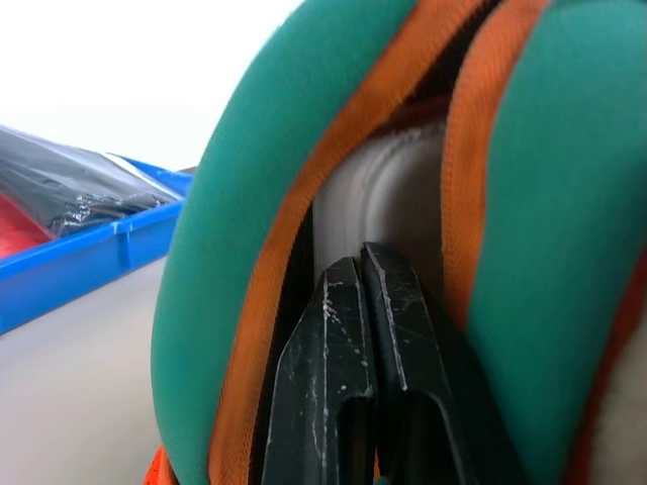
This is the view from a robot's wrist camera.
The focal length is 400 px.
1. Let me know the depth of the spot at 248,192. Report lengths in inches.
Roughly 2.9 in.
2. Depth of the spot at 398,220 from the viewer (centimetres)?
Roughly 9.2 cm.
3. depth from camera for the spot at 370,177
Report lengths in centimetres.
Roughly 9.2 cm.
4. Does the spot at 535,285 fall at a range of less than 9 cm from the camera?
Yes.
